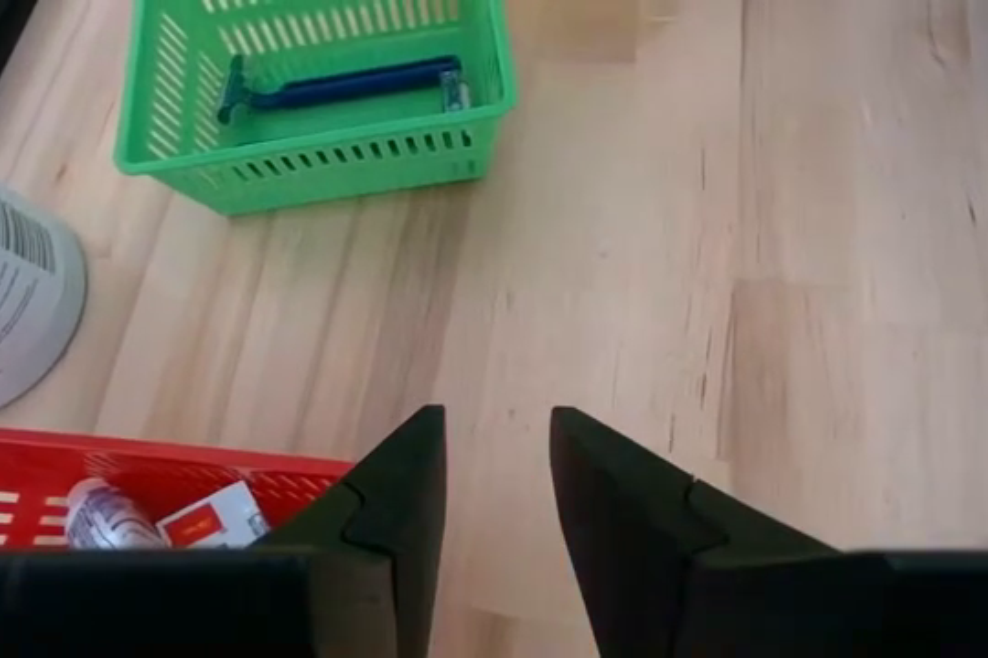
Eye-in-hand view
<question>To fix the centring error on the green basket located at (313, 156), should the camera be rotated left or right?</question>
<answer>left</answer>
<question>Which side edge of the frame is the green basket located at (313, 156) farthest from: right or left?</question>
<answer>right</answer>
